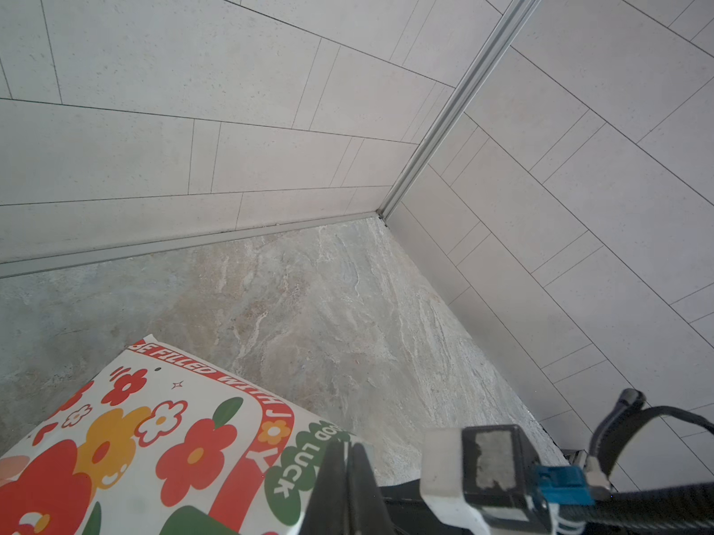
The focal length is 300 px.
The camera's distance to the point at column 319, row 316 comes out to 55.2 cm.
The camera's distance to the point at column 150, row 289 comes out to 43.2 cm.
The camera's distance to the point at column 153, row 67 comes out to 34.2 cm.
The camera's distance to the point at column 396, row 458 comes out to 45.6 cm.
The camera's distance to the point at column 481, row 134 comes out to 72.9 cm.
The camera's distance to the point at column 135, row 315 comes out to 40.0 cm.
